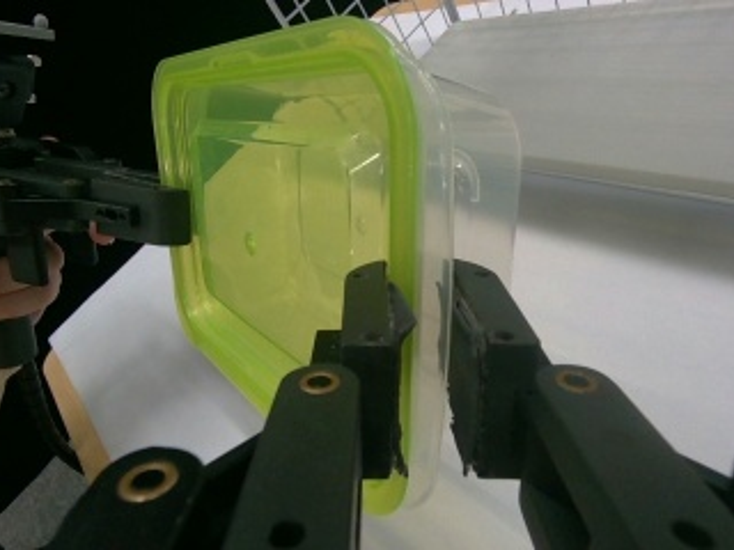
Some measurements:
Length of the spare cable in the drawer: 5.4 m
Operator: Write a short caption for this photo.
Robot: Gripper holding a clear and green plastic box
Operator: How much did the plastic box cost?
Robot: The photo can't show what it cost.
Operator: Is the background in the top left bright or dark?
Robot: Very dark, almost black
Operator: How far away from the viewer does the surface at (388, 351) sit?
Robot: From the lens, the surface at (388, 351) is about 7.4 centimetres away.
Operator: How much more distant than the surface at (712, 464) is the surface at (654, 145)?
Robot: The depth of the surface at (654, 145) minus the depth of the surface at (712, 464) comes out to 7.8 centimetres.
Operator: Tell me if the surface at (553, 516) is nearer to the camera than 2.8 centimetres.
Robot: No
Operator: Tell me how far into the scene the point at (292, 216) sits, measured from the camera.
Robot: The distance between the camera and the point at (292, 216) comes out to 18.4 centimetres.
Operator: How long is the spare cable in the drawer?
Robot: 5.4 m
